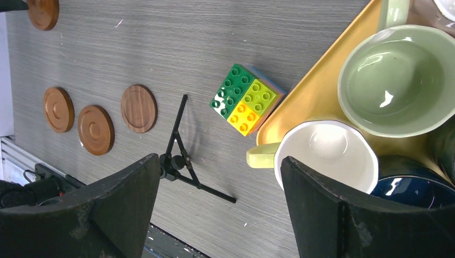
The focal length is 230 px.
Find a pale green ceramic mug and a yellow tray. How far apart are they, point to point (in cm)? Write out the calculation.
Pale green ceramic mug: pixel (397, 77), depth ≈ 24.8 cm
Yellow tray: pixel (310, 102), depth ≈ 29.8 cm
Difference across the image ≈ 7.9 cm
Depth difference = 29.8 - 24.8 = 5.0 cm
Distance = √(difference across the image² + depth difference²) = √(7.9² + 5.0²) = 9.3 cm
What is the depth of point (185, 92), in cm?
38.5
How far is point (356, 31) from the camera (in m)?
0.261
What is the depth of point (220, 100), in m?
0.293
